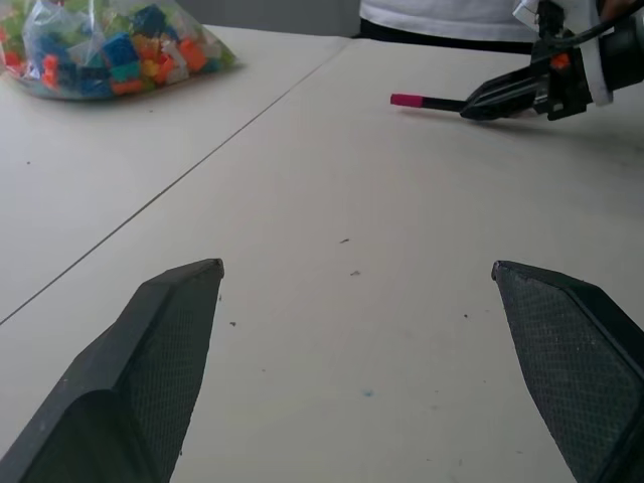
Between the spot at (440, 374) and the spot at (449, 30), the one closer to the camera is the spot at (440, 374).
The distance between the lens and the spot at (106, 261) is two hundred thirty millimetres.
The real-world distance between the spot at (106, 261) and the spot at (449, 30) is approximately five hundred ninety-six millimetres.
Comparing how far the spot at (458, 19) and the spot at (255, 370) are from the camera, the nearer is the spot at (255, 370).
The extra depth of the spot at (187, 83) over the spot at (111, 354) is three hundred sixty-five millimetres.
